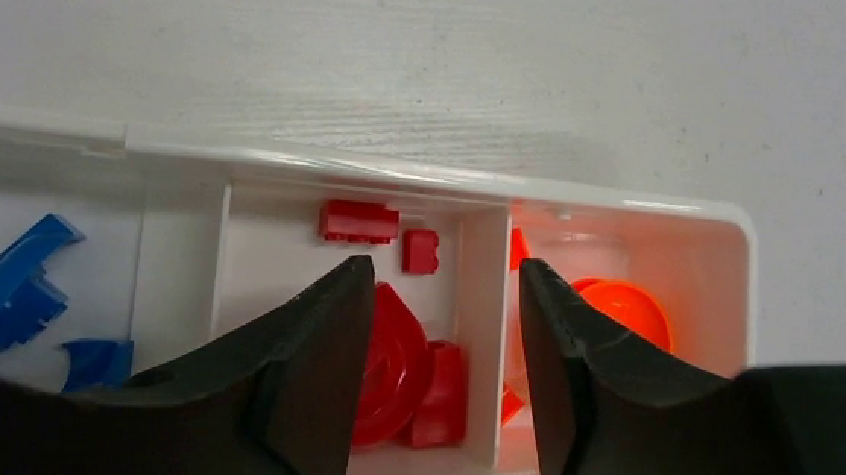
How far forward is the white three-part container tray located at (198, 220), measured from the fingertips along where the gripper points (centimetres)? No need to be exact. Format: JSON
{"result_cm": 3}

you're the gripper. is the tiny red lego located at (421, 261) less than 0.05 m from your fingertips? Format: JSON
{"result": false}

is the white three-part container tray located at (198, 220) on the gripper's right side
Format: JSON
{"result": false}

